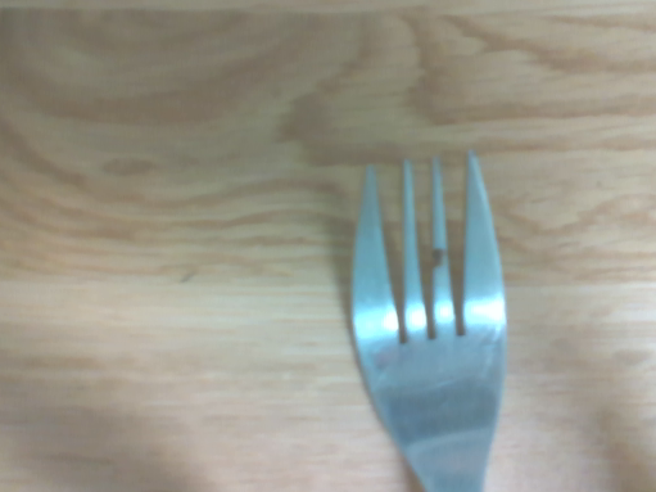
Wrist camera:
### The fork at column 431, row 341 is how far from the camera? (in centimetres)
14.7

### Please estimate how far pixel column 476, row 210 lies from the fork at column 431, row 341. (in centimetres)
2.6

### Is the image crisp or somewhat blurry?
Somewhat blurry

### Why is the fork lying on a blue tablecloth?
It isn't on a blue tablecloth; it's lying on a bare surface with a light brown wood grain.

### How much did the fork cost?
The photo can't show what the fork cost.

